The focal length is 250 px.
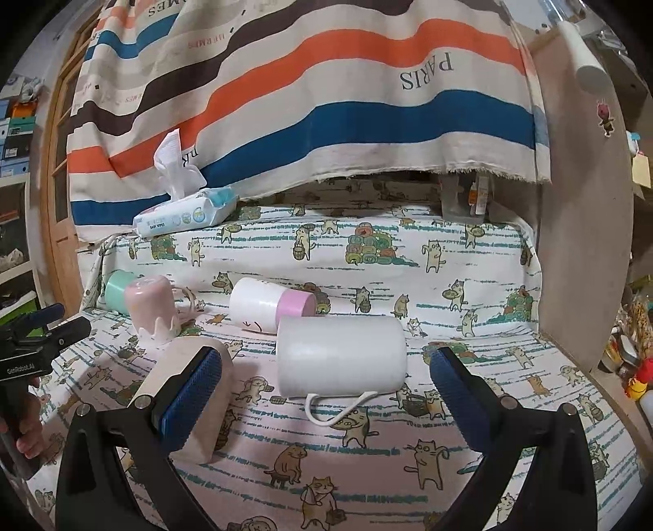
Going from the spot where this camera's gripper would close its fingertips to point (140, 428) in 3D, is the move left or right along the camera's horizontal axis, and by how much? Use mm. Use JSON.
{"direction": "left", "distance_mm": 58}

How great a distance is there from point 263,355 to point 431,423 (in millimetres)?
216

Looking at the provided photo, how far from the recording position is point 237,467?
145mm

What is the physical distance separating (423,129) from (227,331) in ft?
1.45

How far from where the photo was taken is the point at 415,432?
178mm

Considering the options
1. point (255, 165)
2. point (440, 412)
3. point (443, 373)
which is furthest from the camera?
point (255, 165)

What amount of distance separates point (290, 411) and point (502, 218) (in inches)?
17.21

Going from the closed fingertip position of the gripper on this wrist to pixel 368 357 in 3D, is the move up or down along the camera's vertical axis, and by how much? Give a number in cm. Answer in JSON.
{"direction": "down", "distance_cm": 3.1}

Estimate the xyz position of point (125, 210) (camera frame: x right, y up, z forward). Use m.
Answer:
(-0.476, 0.154, 0.436)

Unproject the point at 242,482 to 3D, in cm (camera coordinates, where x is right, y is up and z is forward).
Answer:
(-6.3, -15.5, 13.3)

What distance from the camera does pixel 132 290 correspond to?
11.35 inches

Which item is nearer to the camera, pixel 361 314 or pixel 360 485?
pixel 360 485

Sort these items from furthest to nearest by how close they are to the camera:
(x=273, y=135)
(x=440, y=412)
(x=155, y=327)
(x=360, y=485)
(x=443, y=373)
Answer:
(x=273, y=135) > (x=155, y=327) > (x=440, y=412) > (x=360, y=485) > (x=443, y=373)

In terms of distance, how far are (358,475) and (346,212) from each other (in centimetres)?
39.8

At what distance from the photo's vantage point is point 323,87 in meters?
0.29

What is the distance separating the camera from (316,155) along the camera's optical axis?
327 mm

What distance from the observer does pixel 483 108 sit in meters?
0.23

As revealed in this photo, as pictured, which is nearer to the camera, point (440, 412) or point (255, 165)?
point (440, 412)

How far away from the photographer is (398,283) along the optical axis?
382 millimetres

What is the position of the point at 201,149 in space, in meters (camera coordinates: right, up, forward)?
(-0.257, 0.258, 0.418)

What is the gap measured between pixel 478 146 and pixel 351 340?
11.36 inches

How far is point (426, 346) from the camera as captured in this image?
30.9 centimetres

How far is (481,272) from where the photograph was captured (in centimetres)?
35.6

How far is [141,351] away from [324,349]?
0.30 meters

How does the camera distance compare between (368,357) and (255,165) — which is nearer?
(368,357)

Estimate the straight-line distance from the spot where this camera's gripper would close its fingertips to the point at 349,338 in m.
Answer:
0.08

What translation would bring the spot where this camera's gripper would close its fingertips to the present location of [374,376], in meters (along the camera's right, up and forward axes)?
(0.039, -0.049, 0.069)
